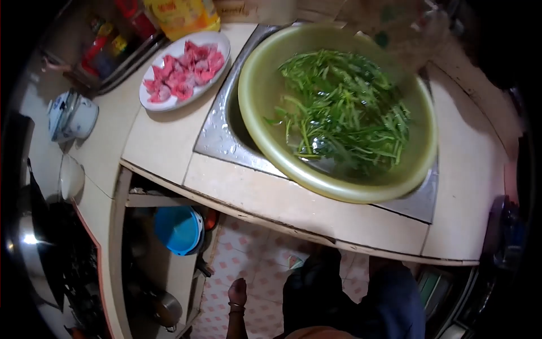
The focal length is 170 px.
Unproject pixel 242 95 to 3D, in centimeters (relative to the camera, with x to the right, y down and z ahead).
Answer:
(-3.4, -12.4, 24.6)

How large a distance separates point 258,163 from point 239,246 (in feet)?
3.146

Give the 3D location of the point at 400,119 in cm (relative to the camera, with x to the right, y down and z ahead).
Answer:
(27.5, -11.5, 25.8)

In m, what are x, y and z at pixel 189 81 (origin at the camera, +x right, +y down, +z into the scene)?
(-0.126, -0.158, 0.238)

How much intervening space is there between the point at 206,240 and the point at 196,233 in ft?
1.226

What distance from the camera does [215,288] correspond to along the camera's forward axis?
1030 millimetres

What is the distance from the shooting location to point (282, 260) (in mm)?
1018

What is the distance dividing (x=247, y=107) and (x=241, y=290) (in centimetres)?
55.2

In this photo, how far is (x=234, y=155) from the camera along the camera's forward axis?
0.238 m

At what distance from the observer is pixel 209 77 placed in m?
0.229

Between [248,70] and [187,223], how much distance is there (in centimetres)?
81.6

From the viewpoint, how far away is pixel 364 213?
204 millimetres

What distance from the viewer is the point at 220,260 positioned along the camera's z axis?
41.32 inches

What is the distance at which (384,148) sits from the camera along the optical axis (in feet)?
0.845

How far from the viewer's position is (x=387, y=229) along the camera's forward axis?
0.195 meters

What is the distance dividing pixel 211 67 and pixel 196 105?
7.0 centimetres

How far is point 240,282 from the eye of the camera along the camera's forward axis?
0.520 metres

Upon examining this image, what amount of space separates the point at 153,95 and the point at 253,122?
0.200m
